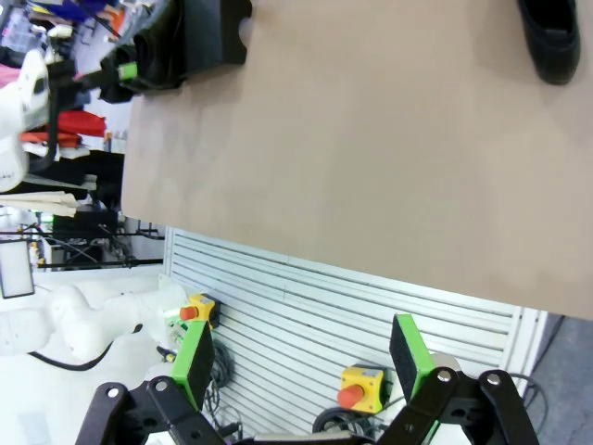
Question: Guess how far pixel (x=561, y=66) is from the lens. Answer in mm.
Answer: Approximately 259 mm.

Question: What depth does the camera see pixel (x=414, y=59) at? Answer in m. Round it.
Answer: Approximately 0.42 m.

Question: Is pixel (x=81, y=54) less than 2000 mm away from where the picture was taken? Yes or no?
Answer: No.

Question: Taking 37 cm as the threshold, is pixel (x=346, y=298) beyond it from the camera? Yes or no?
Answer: Yes.

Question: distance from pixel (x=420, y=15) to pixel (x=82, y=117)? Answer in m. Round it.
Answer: Approximately 1.93 m.

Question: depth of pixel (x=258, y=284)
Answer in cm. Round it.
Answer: Approximately 80 cm.

